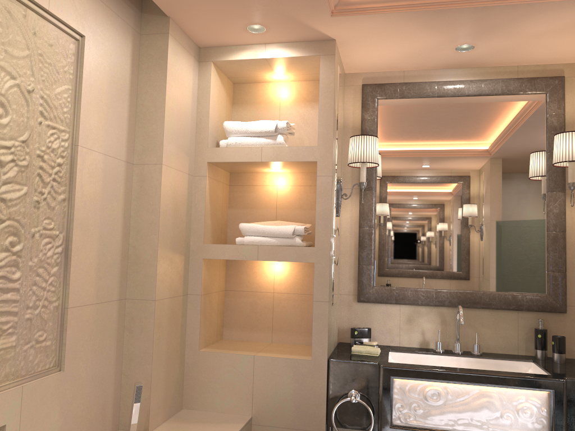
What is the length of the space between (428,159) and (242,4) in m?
1.38

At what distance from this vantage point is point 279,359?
2.54 metres

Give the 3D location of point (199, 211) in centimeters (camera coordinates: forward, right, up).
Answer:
(269, -48, 2)

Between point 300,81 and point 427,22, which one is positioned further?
point 300,81

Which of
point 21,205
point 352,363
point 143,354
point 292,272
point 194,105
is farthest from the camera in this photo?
point 292,272

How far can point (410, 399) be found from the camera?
237cm

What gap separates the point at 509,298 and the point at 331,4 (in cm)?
182

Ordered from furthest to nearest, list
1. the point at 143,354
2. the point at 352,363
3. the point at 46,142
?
the point at 352,363
the point at 143,354
the point at 46,142

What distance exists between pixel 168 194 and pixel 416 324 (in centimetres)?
158

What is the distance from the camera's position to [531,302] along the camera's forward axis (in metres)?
2.73

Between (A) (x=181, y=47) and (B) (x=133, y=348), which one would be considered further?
(A) (x=181, y=47)

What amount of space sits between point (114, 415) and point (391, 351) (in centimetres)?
147

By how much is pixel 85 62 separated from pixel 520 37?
2.07 metres

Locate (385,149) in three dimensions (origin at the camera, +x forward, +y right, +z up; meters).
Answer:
(2.98, 0.59, 0.39)

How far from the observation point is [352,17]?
235cm

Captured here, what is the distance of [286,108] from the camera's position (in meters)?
3.02

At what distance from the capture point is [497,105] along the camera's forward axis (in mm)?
2863

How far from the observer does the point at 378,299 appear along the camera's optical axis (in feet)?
9.53

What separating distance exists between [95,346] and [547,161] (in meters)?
2.51

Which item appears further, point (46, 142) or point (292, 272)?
point (292, 272)

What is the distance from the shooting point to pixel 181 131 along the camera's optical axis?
101 inches

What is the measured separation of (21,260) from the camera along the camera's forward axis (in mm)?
1724

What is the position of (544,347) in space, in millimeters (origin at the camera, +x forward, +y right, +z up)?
(2634, 1359, -697)
